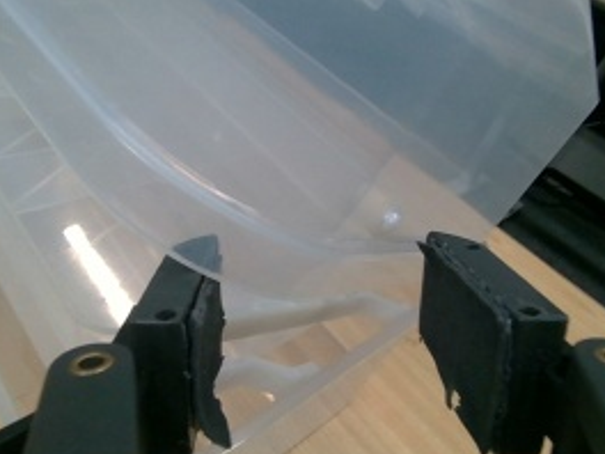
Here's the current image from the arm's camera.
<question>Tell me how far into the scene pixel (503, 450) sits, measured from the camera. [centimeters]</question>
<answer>7.6 centimeters.</answer>
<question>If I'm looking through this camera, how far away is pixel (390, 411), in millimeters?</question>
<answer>280 millimeters.</answer>
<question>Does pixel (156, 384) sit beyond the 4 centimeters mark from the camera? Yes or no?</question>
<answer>Yes.</answer>
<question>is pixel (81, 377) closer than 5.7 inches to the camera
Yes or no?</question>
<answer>Yes.</answer>
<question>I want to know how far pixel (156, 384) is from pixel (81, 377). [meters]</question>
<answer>0.013 meters.</answer>
